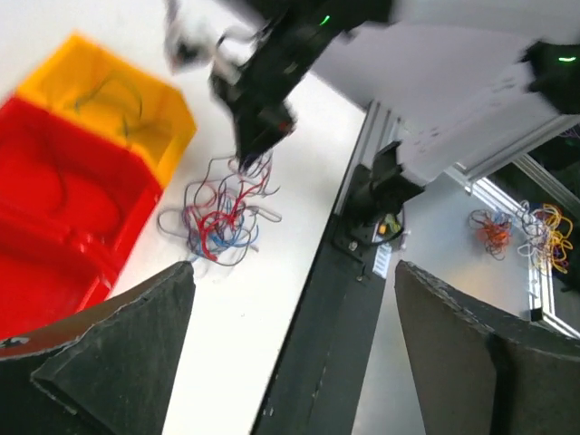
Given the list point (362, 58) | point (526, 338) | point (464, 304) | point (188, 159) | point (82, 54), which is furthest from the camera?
point (362, 58)

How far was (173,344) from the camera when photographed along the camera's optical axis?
127 millimetres

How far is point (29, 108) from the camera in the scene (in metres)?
0.41

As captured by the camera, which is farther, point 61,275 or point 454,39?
point 454,39

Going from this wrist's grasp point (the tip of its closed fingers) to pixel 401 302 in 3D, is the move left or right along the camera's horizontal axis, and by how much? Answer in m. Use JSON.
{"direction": "right", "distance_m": 0.039}

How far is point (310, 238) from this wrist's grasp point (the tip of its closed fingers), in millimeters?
470

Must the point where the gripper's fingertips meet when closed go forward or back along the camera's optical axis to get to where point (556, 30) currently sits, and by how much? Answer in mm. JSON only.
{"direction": "forward", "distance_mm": 193}

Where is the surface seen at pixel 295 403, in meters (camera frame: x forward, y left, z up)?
(0.495, -0.008, -0.236)

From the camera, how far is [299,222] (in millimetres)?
621

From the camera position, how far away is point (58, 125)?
16.81 inches

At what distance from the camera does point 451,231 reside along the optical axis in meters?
0.81

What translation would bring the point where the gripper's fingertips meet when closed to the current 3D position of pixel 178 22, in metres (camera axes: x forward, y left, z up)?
(0.251, 0.116, 0.217)

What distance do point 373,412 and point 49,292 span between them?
437 millimetres

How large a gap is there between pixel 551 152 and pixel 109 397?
290.2cm

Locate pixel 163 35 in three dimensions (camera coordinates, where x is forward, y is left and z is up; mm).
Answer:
(653, 208, 299)

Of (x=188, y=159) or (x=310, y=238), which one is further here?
(x=310, y=238)

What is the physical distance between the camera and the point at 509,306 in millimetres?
795

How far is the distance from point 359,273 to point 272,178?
20.8 centimetres

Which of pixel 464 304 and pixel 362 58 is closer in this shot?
pixel 464 304

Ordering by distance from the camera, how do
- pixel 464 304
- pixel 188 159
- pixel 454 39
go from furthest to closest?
pixel 454 39
pixel 188 159
pixel 464 304

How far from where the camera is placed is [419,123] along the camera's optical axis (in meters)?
0.88

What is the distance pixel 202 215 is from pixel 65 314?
203 mm

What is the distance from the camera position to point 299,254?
595 mm

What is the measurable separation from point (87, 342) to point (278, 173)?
0.58 m

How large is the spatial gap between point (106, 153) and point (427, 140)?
0.40 metres

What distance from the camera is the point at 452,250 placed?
77.8 centimetres

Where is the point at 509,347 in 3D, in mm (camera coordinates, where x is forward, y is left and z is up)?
(70, -40, -24)
